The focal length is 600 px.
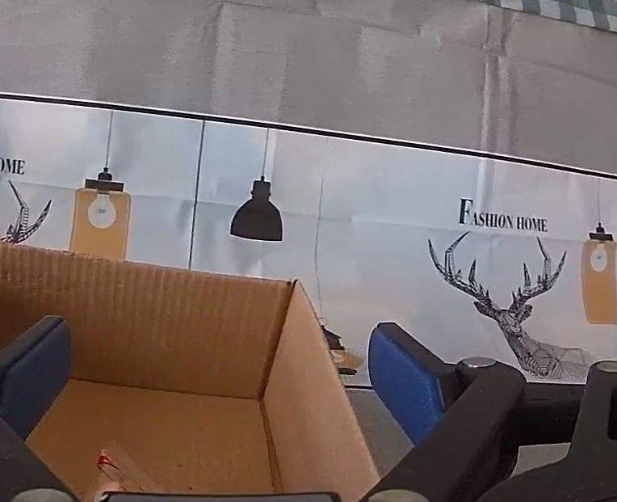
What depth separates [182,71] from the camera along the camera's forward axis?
0.61m

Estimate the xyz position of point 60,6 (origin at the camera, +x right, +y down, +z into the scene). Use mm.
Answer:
(-259, -258, 562)

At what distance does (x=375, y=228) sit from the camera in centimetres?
68.6

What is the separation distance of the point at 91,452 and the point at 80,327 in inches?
3.53

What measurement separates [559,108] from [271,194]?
39.4 cm

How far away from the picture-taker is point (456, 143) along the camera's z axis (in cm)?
69.3

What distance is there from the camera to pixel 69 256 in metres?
0.37

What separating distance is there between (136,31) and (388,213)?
0.35 metres

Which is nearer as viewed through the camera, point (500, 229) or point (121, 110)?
point (121, 110)

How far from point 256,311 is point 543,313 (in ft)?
1.44

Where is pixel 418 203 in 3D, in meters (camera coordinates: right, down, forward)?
(0.129, -0.053, 0.693)

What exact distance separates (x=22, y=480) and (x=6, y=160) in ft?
2.01

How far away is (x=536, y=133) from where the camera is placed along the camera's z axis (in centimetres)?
71.7

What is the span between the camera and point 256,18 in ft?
2.03

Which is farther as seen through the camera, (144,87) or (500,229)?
(500,229)

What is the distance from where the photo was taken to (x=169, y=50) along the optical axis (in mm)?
603

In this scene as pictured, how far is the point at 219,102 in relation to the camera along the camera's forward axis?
0.63 meters

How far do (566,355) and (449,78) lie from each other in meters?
0.35

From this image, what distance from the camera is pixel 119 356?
1.352 ft

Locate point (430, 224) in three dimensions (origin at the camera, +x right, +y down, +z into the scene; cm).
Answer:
(14.3, -2.9, 69.8)

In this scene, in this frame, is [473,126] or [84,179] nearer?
[84,179]

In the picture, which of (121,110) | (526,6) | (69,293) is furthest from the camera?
(526,6)

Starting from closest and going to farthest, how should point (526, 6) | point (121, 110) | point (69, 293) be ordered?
point (69, 293), point (121, 110), point (526, 6)
